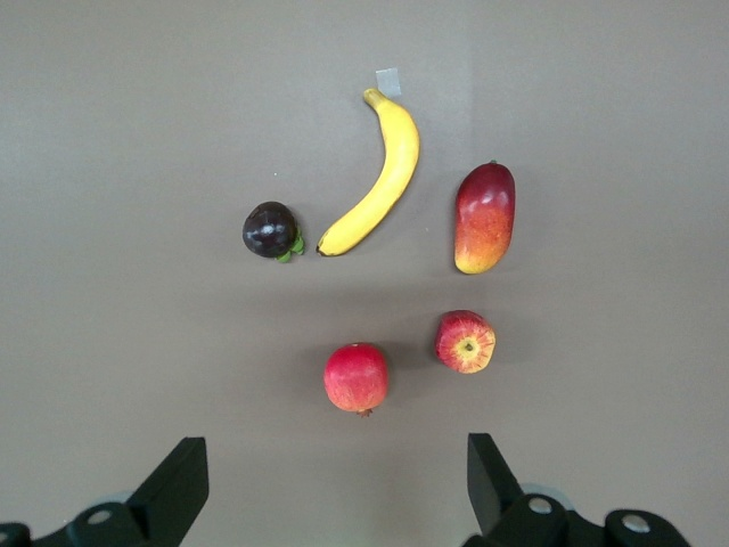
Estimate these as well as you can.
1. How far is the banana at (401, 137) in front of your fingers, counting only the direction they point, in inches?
Approximately 13 inches.
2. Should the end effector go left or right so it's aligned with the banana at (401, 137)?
Going by the photo, right.
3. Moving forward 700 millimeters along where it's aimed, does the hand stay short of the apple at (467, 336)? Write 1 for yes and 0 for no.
0
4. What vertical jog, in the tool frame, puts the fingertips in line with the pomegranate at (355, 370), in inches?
Shift 3 inches down.
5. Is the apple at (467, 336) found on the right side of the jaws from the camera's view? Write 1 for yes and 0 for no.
1
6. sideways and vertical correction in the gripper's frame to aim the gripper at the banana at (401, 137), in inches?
Shift 2 inches right and 7 inches up.
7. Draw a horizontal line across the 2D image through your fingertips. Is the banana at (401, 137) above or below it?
The banana at (401, 137) appears above the fingertips in the 2D image.
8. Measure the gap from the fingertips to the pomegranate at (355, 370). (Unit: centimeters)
I'd put it at 34 centimeters.
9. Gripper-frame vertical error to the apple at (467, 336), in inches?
Go 1 inch down.
